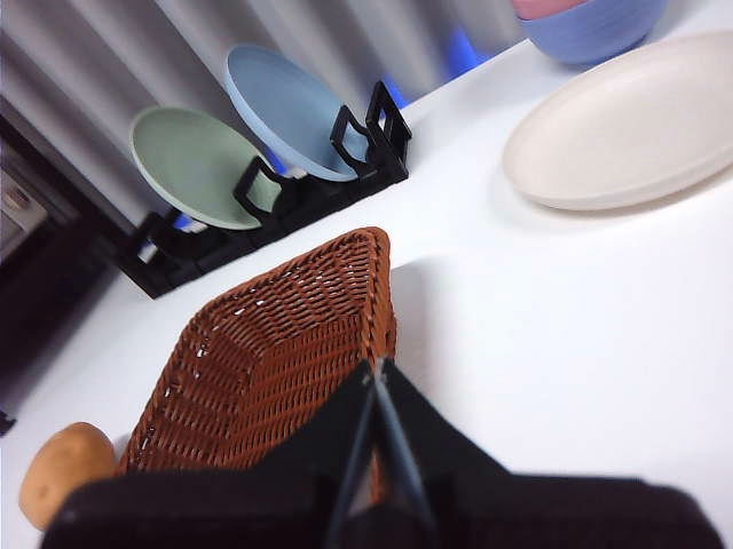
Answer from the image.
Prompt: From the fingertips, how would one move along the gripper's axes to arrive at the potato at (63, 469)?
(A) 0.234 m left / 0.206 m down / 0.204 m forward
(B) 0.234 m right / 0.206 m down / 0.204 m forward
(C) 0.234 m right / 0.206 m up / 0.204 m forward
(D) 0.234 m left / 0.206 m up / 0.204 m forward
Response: (A)

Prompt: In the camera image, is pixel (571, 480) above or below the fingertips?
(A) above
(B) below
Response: (B)

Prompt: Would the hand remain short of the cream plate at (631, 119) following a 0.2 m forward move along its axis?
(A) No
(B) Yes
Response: (B)

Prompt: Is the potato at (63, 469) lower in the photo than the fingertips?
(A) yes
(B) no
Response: (A)

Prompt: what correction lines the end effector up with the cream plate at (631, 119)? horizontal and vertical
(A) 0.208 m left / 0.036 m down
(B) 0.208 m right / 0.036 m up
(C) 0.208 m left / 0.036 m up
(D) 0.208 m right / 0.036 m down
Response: (B)

